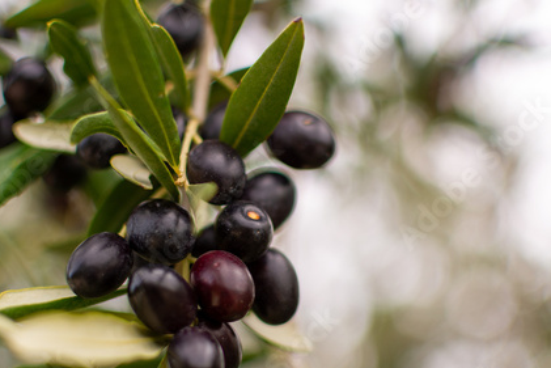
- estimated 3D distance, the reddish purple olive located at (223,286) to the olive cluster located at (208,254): 1.3 centimeters.
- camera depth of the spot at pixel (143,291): 20.4 centimeters.
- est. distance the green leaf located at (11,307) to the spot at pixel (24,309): 0.4 centimeters.
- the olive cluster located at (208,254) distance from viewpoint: 21.9 centimeters.
